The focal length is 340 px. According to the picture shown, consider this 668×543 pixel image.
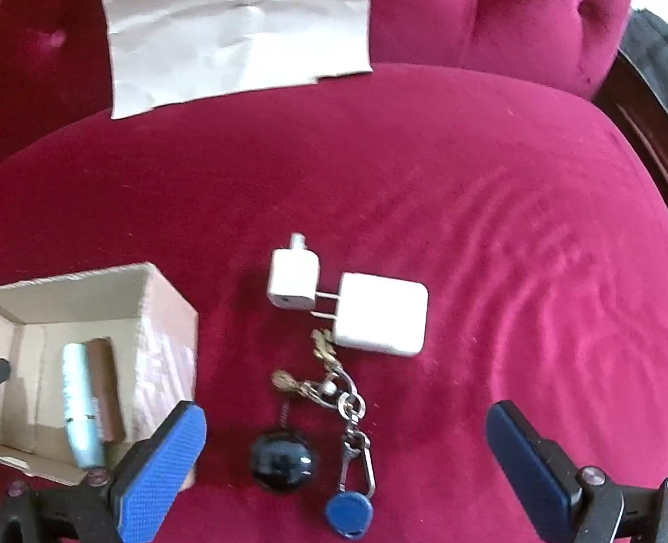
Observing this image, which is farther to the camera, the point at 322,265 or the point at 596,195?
the point at 596,195

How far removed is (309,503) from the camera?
0.167 metres

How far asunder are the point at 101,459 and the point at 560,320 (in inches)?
13.36

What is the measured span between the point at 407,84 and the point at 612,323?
0.316m

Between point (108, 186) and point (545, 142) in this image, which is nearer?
point (108, 186)

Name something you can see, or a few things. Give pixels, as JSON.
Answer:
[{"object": "keyring", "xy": [338, 409]}]

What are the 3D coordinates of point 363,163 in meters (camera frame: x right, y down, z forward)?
(0.023, -0.090, 0.273)

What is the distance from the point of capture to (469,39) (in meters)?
0.342

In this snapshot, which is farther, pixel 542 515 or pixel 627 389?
pixel 627 389

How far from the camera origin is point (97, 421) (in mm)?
162

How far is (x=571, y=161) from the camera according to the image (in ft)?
0.958

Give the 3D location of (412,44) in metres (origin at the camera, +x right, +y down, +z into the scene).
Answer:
(0.092, -0.284, 0.349)

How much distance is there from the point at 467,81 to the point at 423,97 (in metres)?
0.084

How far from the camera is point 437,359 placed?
0.207 m

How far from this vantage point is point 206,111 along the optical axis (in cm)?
31.1

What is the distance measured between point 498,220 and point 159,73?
391 millimetres

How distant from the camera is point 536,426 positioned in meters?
0.186

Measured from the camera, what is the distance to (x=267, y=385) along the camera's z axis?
0.652ft
